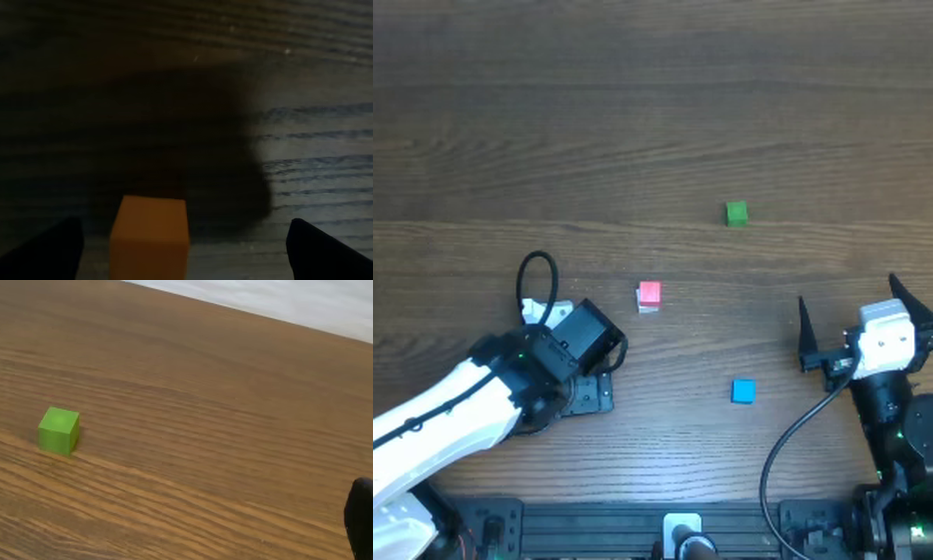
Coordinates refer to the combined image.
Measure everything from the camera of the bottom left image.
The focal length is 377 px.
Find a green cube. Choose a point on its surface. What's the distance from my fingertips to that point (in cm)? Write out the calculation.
Where the fingertips would meet: pixel (161, 498), depth ≈ 9.9 cm
Green cube: pixel (57, 429), depth ≈ 30.5 cm
Forward = object depth − fingertip depth = 30.5 − 9.9 = 20.6 cm
Right of the fingertips ≈ -8.3 cm
Down from the fingertips ≈ 0.8 cm
Straight-line distance = √(forward² + right² + down²) = √(20.6² + (-8.3)² + 0.8²) = 22.2 cm
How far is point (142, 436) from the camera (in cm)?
34.5
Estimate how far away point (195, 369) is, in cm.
45.3
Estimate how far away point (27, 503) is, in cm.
26.8
